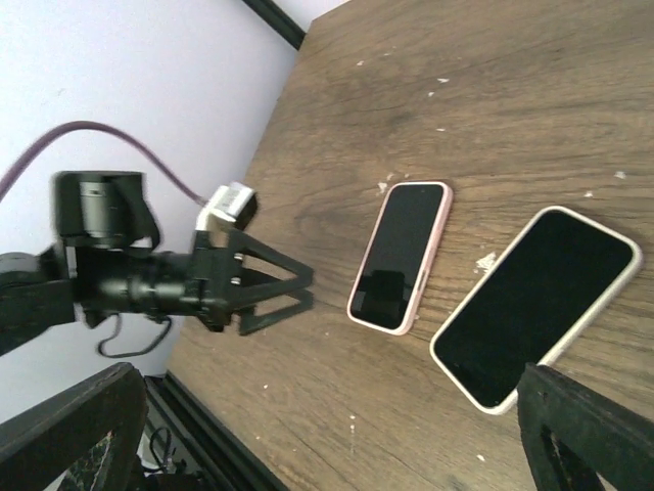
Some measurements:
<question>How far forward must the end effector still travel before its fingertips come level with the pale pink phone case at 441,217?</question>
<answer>approx. 27.6 cm</answer>
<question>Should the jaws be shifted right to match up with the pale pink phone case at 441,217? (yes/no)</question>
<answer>yes</answer>
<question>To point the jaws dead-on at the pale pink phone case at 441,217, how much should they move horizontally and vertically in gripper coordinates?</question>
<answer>10.3 cm right, 6.1 cm down</answer>
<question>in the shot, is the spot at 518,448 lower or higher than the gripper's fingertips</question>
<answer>lower</answer>
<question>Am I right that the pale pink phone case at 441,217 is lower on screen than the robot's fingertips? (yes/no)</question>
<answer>no</answer>
